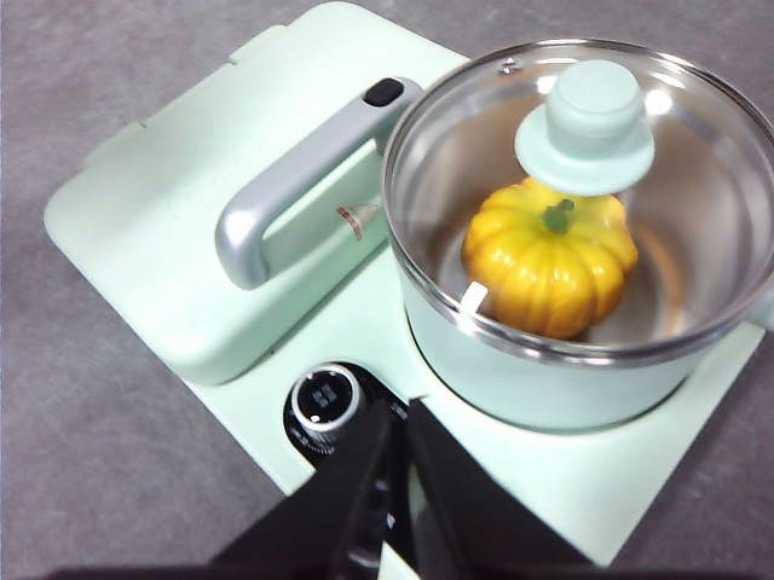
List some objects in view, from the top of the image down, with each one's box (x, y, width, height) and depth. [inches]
glass pot lid: [383, 40, 391, 326], 10.0 in
mint green pot: [382, 40, 392, 391], 9.3 in
yellow pumpkin: [462, 178, 175, 160], 9.7 in

